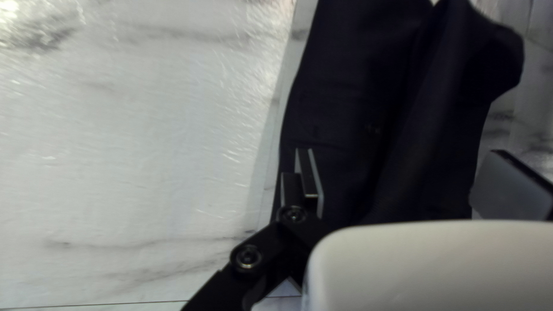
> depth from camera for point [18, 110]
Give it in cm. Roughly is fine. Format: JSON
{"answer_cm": 18}
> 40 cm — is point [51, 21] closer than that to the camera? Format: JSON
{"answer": true}
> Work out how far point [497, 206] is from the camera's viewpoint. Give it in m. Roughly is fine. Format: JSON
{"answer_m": 0.13}
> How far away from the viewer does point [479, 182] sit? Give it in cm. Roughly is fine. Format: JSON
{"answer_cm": 15}
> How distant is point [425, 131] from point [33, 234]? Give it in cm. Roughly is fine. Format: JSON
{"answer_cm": 25}
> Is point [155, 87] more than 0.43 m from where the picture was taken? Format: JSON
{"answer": false}
